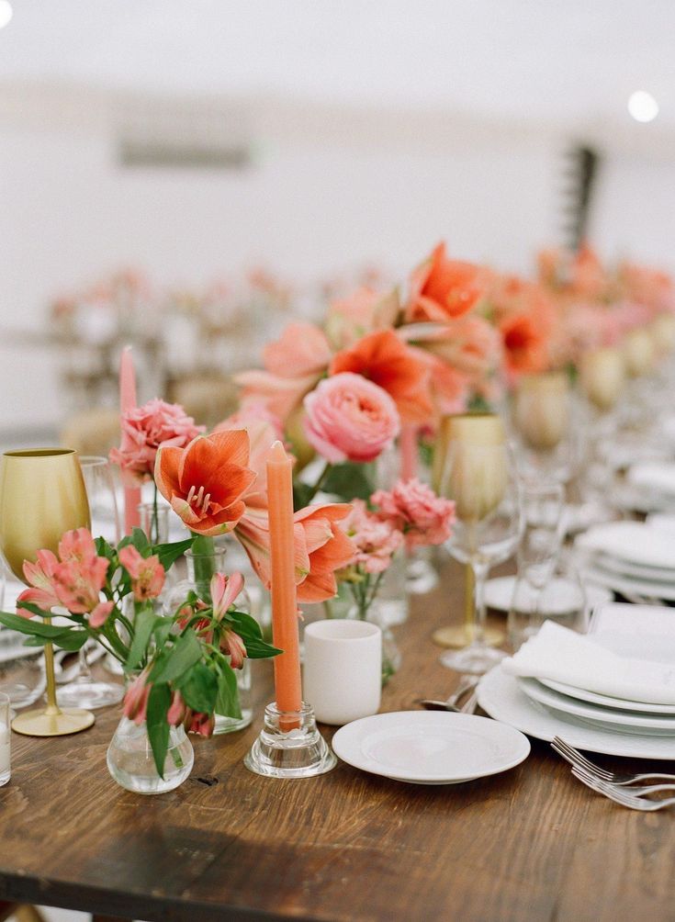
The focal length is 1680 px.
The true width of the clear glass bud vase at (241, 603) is 68 millimeters.
